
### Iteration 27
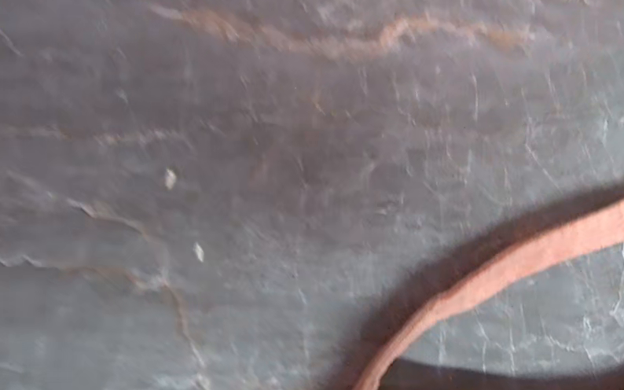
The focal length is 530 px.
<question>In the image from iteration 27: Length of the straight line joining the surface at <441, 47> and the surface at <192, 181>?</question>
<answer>12.7 cm</answer>

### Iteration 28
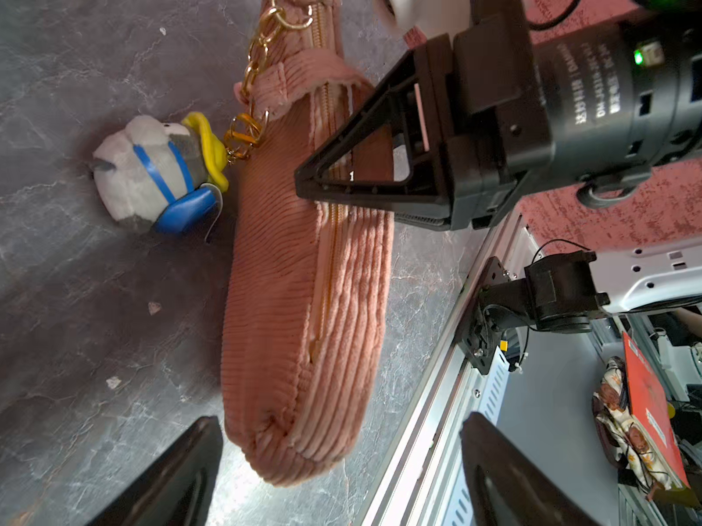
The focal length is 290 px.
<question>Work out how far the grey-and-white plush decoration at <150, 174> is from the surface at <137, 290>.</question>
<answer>7.7 cm</answer>
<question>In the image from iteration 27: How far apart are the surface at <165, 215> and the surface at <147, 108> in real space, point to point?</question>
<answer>4.0 cm</answer>

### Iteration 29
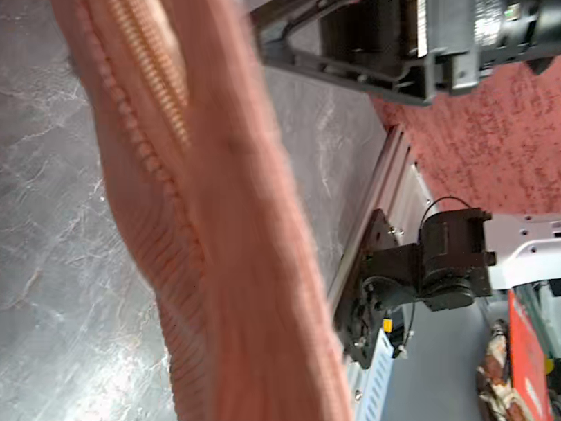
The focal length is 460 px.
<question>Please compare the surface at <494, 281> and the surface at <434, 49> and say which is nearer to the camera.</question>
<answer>The surface at <434, 49></answer>
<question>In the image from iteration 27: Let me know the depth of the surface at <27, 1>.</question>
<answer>23.6 cm</answer>

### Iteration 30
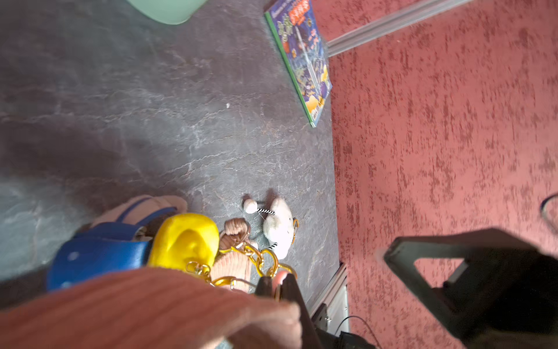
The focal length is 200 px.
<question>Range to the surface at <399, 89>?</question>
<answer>60.1 cm</answer>

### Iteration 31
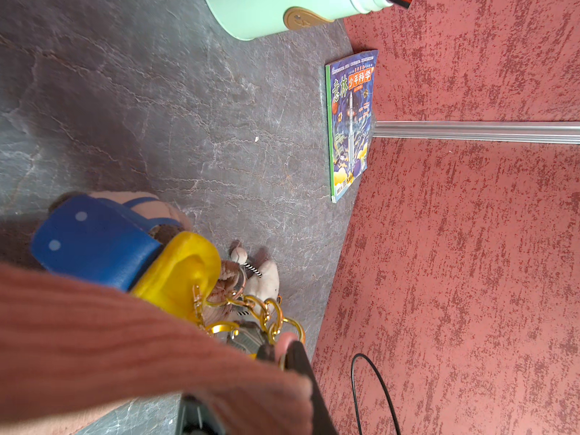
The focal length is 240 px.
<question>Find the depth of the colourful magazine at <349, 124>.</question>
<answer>54.7 cm</answer>

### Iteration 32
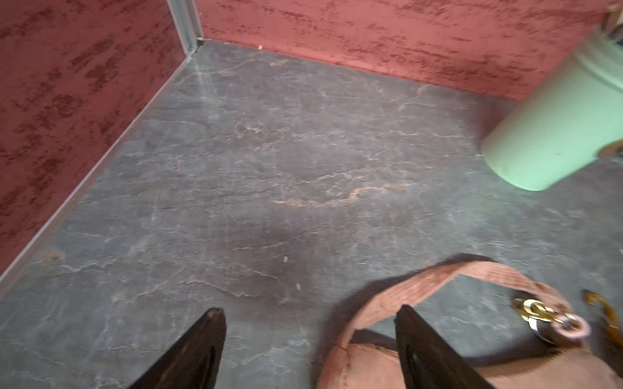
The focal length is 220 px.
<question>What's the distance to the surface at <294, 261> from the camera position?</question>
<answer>23.0 cm</answer>
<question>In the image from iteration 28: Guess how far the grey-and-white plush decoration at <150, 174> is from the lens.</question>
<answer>18.0 cm</answer>
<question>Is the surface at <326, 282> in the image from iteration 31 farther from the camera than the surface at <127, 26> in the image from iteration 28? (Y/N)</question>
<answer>Y</answer>
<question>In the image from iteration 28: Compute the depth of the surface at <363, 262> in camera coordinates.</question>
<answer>14.6 cm</answer>
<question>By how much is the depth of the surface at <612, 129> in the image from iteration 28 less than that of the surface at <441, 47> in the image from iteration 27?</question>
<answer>15.0 cm</answer>
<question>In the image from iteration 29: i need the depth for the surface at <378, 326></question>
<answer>54.7 cm</answer>
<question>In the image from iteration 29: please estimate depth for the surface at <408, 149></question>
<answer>76.9 cm</answer>
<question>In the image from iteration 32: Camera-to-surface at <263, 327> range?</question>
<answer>19.8 cm</answer>
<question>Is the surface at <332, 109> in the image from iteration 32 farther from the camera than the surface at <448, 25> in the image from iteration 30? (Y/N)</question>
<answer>N</answer>
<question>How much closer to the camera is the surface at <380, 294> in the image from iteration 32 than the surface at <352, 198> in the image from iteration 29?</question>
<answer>37.4 cm</answer>
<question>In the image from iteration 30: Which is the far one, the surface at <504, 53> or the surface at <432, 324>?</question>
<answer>The surface at <432, 324></answer>
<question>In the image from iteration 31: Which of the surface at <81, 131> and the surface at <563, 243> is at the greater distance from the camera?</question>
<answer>The surface at <563, 243></answer>
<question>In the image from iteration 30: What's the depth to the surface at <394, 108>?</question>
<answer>61.2 cm</answer>
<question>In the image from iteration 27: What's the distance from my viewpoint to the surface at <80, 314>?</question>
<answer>21.7 cm</answer>
